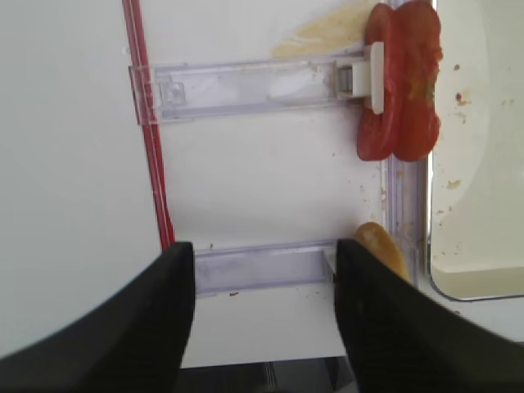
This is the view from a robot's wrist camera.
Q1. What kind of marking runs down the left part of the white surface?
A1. A thin red stripe runs down it.

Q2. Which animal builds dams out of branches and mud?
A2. Beavers build dams out of branches and mud.

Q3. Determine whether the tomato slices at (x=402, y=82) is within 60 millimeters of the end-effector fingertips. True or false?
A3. false

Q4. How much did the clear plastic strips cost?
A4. I can't tell what they cost from a photo.

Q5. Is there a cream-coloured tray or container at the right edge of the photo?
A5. Yes, part of a cream-coloured container shows at the right edge.

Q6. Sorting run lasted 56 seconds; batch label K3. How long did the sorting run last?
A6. 56 seconds

